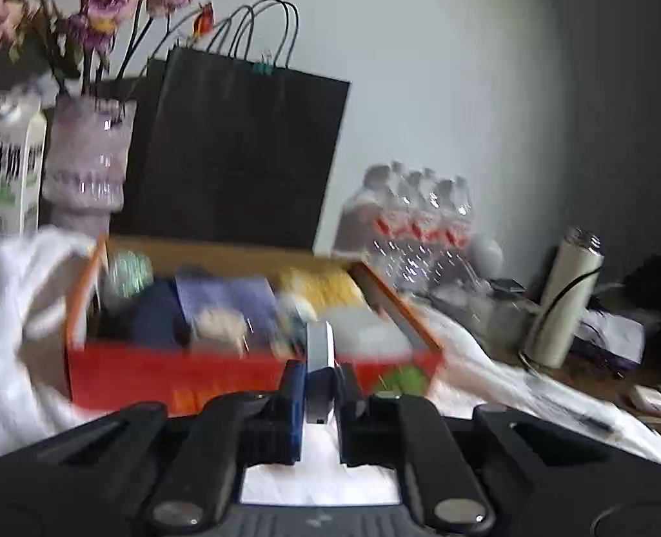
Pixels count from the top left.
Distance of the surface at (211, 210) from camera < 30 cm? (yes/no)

no

